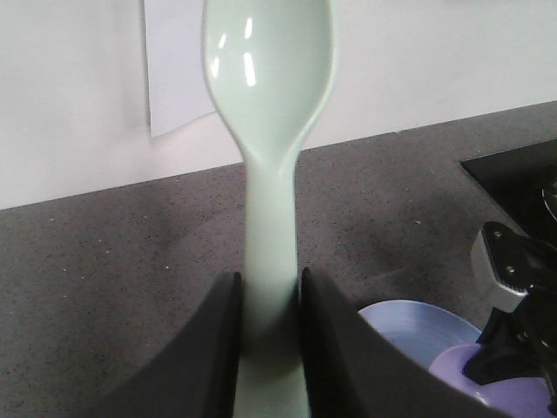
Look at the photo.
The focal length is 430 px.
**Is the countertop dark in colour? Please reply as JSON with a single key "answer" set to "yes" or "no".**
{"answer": "yes"}

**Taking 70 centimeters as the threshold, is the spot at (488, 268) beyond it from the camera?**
No

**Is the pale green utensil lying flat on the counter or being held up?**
Held up

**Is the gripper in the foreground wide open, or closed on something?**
Closed on a utensil

